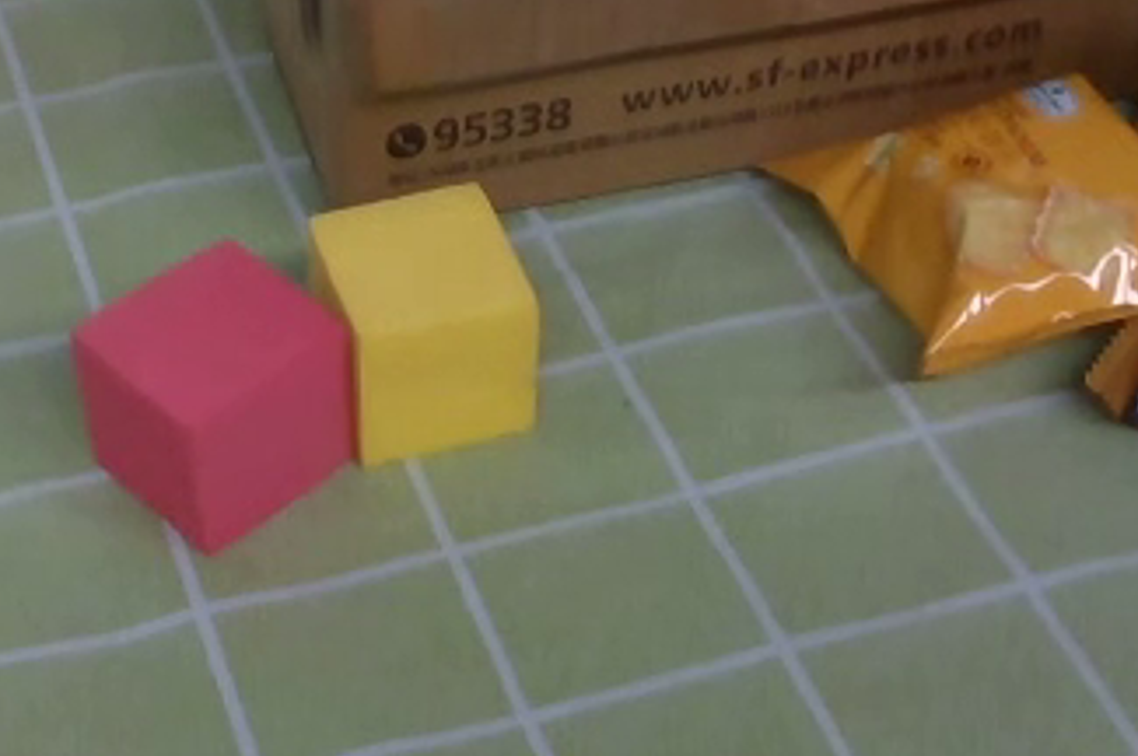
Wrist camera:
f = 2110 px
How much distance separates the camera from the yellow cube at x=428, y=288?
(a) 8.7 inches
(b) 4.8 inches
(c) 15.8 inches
c
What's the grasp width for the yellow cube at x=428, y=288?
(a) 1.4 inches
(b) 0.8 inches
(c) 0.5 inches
a
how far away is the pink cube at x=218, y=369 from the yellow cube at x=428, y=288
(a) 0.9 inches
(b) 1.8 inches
b
